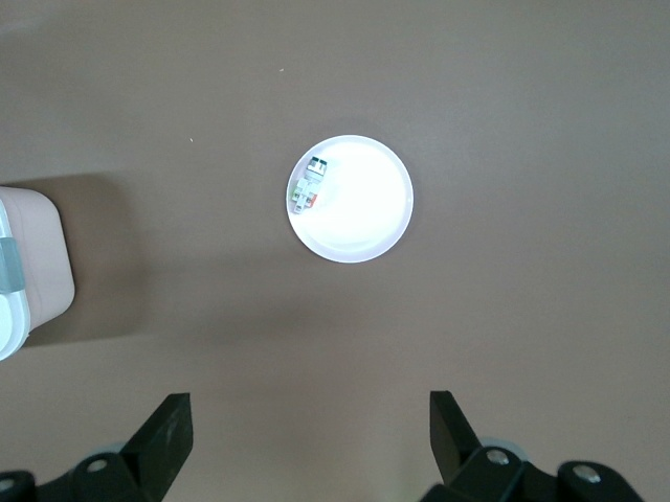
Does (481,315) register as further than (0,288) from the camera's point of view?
Yes

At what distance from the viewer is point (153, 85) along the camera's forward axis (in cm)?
58.6

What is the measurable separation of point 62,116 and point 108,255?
0.707 feet

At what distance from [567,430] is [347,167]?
21.59 inches

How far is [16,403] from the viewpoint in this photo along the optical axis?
0.660 metres

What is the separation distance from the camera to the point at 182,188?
0.607 m

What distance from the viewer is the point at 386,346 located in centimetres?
63.5

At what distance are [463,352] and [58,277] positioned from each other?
0.611m

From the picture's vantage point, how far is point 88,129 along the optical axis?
59.7cm

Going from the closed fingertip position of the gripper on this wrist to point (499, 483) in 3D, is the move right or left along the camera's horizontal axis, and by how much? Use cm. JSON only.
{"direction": "right", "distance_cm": 4.9}

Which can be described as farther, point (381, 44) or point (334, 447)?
point (334, 447)

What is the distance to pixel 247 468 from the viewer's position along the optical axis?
0.669 metres

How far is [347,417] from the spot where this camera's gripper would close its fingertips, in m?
0.532

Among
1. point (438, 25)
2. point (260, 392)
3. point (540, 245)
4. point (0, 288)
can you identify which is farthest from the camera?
point (260, 392)

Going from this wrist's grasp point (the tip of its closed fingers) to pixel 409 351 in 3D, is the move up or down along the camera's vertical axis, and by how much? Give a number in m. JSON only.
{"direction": "down", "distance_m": 0.096}

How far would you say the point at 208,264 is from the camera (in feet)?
2.041

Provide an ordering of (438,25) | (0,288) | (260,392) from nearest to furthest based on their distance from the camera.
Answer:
(0,288)
(438,25)
(260,392)

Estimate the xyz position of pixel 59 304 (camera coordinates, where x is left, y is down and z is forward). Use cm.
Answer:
(39.7, 7.5, 57.2)

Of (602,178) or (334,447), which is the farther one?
(334,447)

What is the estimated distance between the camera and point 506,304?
622mm

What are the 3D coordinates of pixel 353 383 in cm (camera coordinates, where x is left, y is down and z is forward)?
(-2.5, 20.8, 64.4)

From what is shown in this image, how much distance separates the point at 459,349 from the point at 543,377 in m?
0.143

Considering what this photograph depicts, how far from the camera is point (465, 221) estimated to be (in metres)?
0.605

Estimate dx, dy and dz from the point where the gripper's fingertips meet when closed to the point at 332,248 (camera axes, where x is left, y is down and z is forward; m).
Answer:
(-0.003, -0.066, 0.446)

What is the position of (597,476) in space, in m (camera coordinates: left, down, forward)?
(-0.060, 0.052, 0.092)

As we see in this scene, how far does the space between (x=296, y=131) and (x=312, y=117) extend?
1.18 inches

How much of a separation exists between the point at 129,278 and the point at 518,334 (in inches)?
24.11
